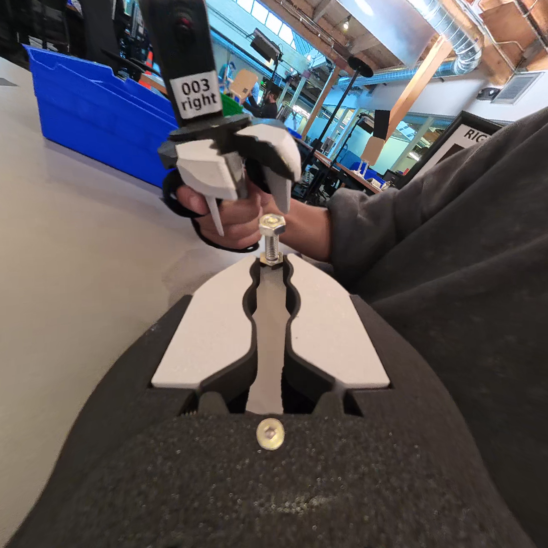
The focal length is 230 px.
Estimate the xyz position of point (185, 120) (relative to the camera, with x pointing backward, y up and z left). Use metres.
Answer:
(-0.211, 0.140, 0.081)

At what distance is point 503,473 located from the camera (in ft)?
0.580

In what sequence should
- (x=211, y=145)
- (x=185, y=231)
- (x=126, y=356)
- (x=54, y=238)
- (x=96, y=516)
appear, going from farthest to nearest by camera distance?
(x=185, y=231), (x=54, y=238), (x=211, y=145), (x=126, y=356), (x=96, y=516)

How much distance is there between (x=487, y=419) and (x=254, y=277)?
0.779ft

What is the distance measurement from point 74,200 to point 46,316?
17.2 centimetres

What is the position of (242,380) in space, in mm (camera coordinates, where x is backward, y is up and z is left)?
(-71, -33, 10)

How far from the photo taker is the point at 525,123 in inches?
10.51

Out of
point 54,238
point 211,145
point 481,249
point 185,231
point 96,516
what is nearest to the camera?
point 96,516

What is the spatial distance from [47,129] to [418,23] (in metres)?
4.926

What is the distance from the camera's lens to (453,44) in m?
2.965

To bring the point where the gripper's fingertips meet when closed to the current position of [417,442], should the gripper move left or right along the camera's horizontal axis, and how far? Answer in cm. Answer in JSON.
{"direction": "right", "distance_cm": 3.3}

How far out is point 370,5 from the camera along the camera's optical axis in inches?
121.34

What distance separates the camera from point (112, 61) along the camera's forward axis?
1.538 metres

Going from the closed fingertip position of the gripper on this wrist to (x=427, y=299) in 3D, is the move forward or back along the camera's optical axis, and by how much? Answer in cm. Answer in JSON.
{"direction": "forward", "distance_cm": 11.4}

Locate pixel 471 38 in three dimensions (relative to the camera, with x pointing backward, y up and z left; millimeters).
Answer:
(-2865, 2939, -2463)

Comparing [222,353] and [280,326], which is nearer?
[222,353]

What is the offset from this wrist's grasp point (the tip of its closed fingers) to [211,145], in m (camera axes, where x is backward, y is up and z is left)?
(-0.012, 0.077, 0.041)

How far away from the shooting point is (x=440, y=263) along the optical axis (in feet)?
0.902

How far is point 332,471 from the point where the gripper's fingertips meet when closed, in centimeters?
11.1

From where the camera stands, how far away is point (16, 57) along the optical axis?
2448 millimetres

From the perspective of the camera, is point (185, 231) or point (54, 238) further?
point (185, 231)

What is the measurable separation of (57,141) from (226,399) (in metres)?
0.469

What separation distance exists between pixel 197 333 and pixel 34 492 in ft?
0.401

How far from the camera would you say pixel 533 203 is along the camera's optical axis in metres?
0.229

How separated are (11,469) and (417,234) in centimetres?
39.7

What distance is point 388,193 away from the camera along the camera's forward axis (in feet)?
1.129
